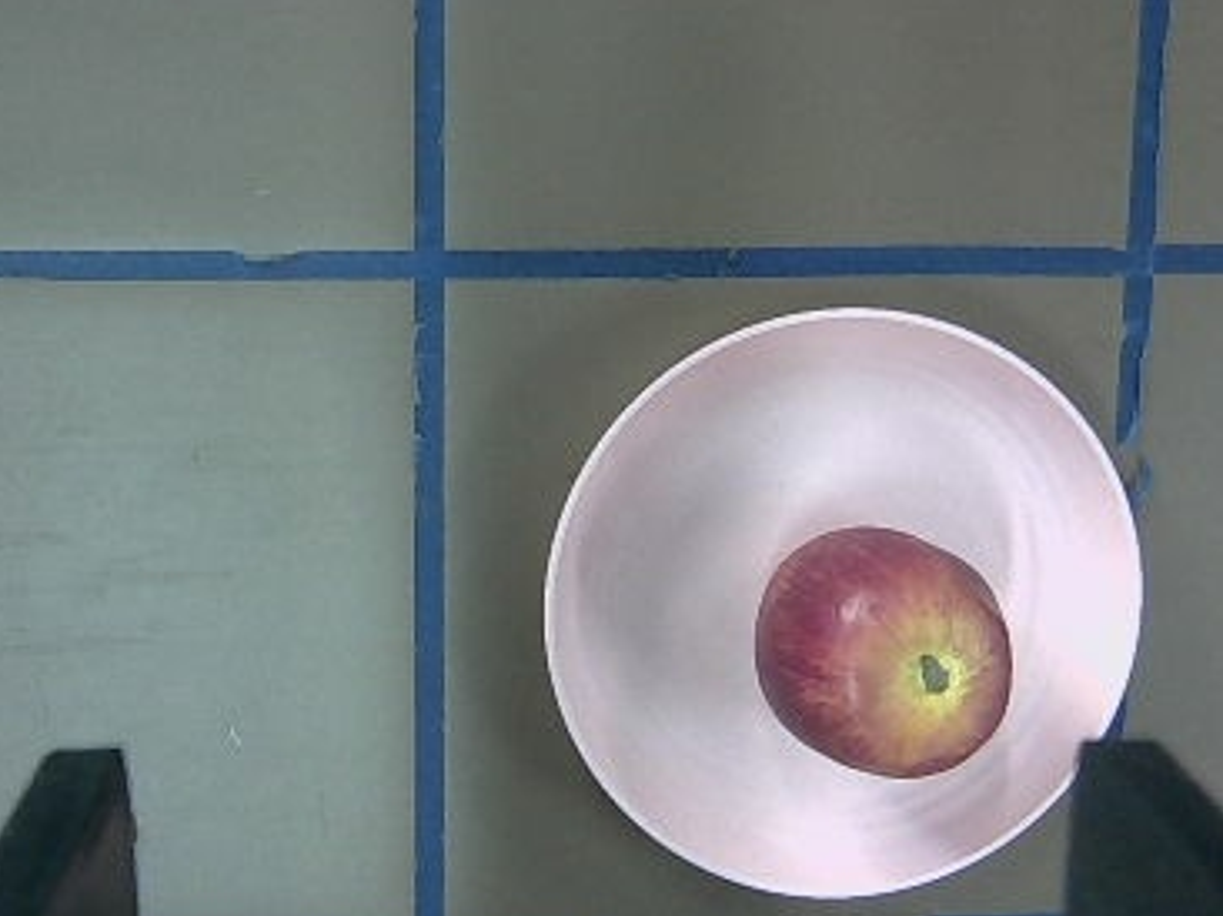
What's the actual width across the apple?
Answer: Maybe 7.8 cm.
